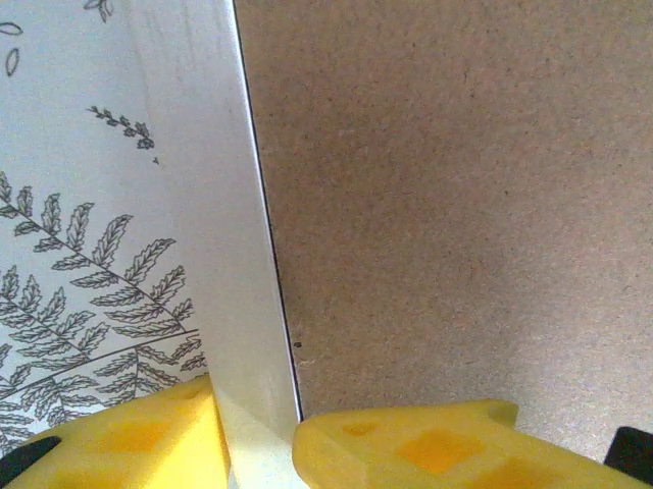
Q1. Please tell me the depth of the surface at (336, 182) as seen from the camera. Use centimeters.
A1. About 7.5 centimetres

Q2. Please give distance of the surface at (576, 182) from the surface at (336, 182). Use centimeters.
A2. About 4.7 centimetres

Q3. Find the distance between the surface at (487, 61) and the camera. Use centimeters.
A3. About 7.0 centimetres

Q4. need distance the surface at (425, 115) to the surface at (390, 83)
Use centimeters.
A4. About 0.9 centimetres

